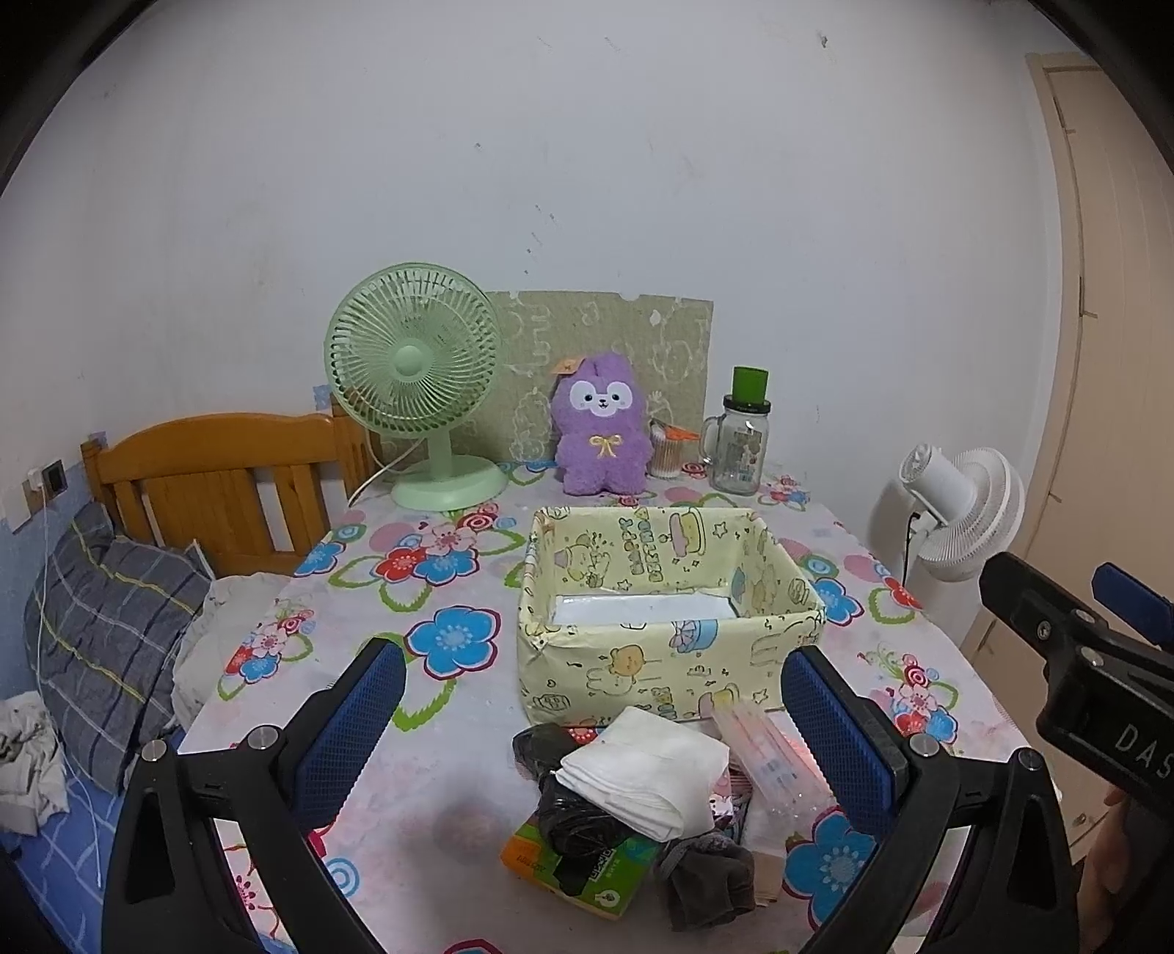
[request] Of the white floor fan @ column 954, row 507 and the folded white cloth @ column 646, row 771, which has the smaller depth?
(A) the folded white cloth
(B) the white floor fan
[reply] (A)
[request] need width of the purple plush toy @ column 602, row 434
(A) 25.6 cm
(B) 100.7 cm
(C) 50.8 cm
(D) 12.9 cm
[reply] (D)
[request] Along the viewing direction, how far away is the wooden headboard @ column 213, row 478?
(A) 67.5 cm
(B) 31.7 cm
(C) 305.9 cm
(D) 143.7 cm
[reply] (A)
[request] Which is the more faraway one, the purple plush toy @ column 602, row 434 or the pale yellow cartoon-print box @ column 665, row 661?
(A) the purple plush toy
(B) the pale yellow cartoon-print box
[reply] (A)
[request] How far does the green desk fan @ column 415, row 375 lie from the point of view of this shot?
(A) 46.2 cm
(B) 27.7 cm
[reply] (A)
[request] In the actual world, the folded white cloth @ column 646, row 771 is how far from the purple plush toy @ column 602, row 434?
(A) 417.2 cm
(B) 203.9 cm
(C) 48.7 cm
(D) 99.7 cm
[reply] (C)
